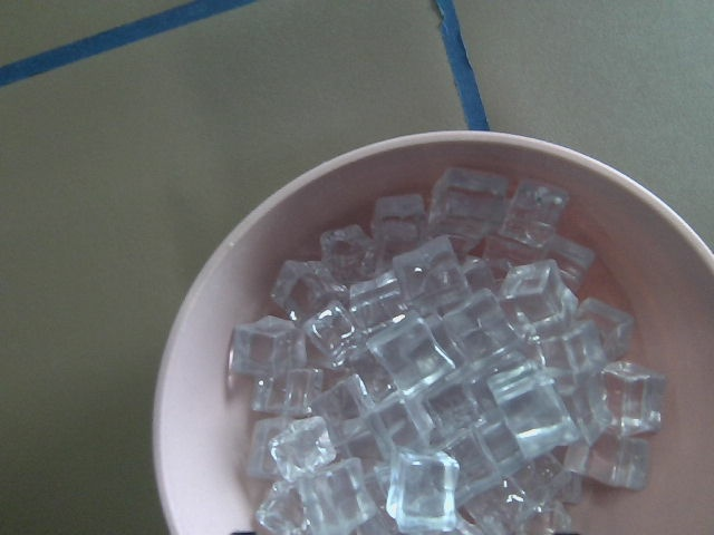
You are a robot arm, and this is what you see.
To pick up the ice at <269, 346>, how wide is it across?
about 0.029 meters

